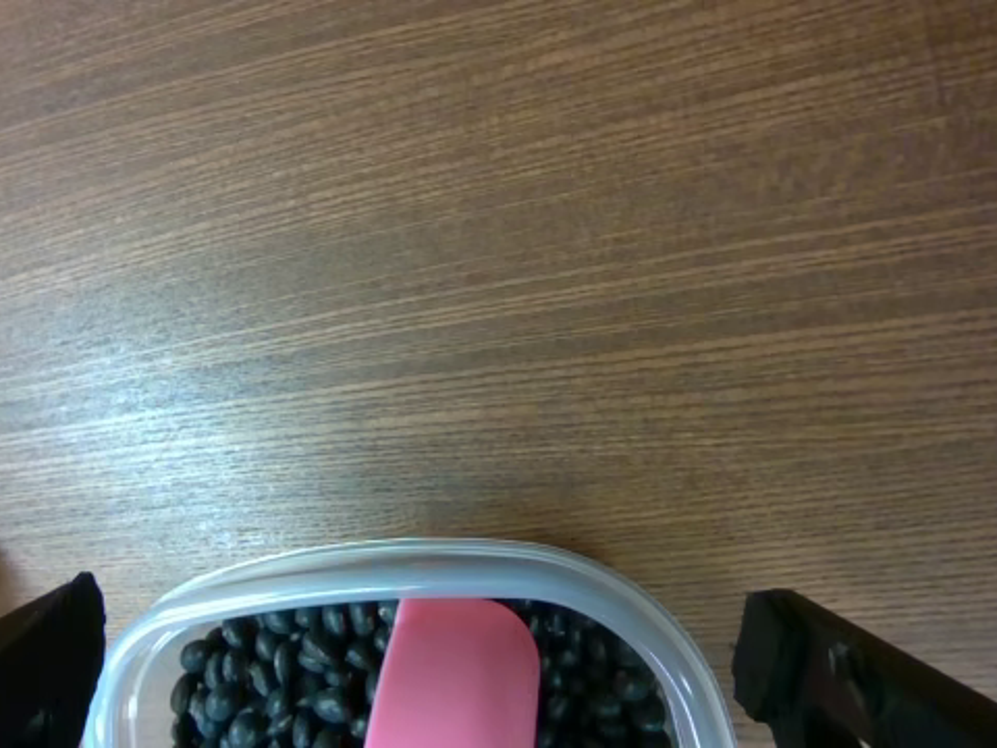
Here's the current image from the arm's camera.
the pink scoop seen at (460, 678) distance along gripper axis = 0.035 metres
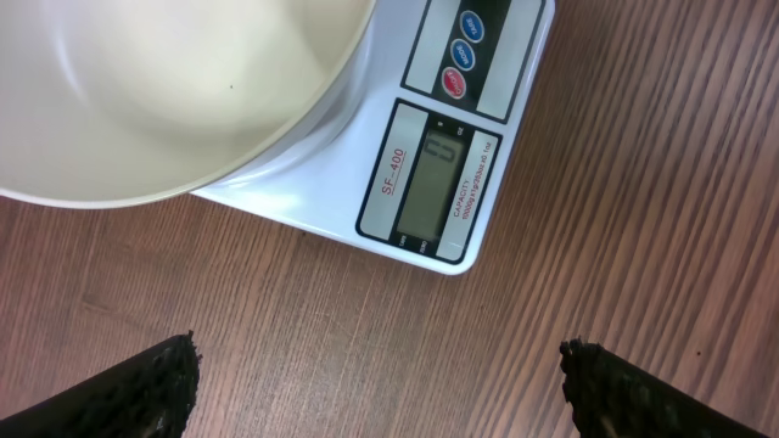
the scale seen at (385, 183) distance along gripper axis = 0.107 metres
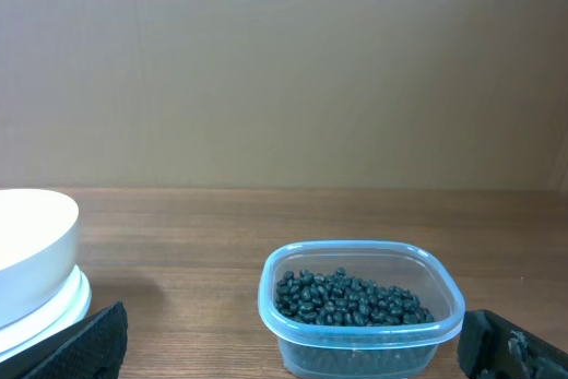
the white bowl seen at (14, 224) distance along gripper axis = 0.244 metres
